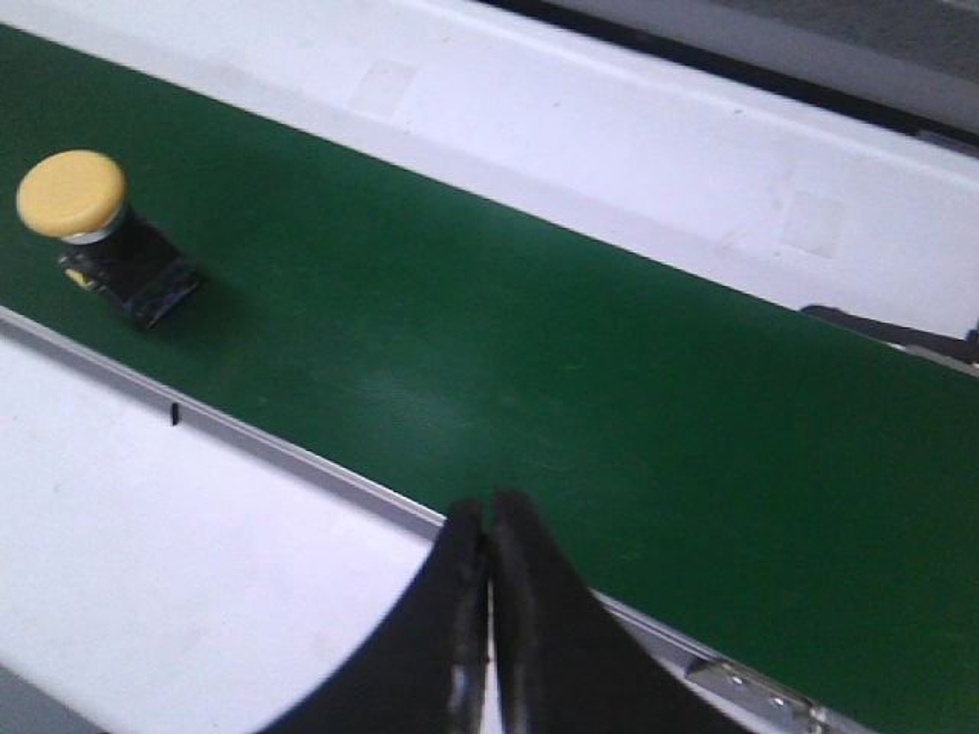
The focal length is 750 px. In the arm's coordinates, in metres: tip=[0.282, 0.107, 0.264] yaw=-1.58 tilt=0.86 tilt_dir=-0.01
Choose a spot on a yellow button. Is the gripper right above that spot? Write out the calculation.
Yellow button: pixel (72, 191)
Going straight down, the gripper lands at: (501, 674)
Gap right in the picture ≈ -0.155 m
Gap up in the picture ≈ 0.160 m
Picture right, in the arm's axes = (cos(yaw), sin(yaw)) = (cos(-1.58), sin(-1.58)) = (-0.009, -1.000)
Picture up, in the arm's axes = (-sin(yaw), cos(yaw)) = (1.000, -0.009)
Move = gap right × picture right + gap up × picture up = -0.155 × (-0.009, -1.000) + 0.160 × (1.000, -0.009) = (0.161, 0.154) m
Target = tip + move = (0.282, 0.107) + (0.161, 0.154) = (0.443, 0.261) m
Length of the move = √(0.161² + 0.154²) = 0.223 m
Lined up (within 0.02 m)? 0.223 ≥ 0.02, so no
